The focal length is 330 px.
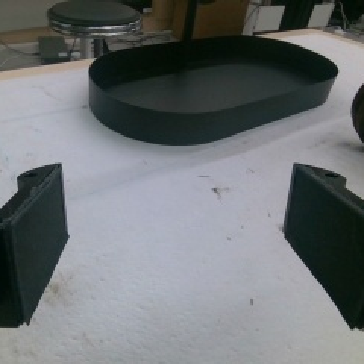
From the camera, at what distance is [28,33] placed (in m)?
2.082

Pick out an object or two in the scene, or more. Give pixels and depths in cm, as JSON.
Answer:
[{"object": "tray", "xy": [213, 91], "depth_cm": 37.4}]

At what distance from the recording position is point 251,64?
46.2 cm

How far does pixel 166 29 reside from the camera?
9.016ft

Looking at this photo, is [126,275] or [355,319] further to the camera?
[126,275]

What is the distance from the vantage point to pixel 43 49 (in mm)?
2055

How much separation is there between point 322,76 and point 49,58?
197.5cm

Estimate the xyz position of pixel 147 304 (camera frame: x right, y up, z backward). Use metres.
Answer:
(-0.017, -0.061, -0.163)

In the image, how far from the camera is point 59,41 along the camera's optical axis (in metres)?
2.151

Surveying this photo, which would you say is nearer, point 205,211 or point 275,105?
point 205,211

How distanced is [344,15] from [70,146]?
3.740m

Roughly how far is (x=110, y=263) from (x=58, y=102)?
20.0cm

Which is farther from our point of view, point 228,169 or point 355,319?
point 228,169

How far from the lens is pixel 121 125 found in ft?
0.898

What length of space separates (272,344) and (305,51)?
0.385m

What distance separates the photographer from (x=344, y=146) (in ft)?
1.033

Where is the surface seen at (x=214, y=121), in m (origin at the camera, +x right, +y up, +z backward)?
(0.026, 0.050, -0.277)

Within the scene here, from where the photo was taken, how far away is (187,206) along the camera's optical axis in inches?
8.75
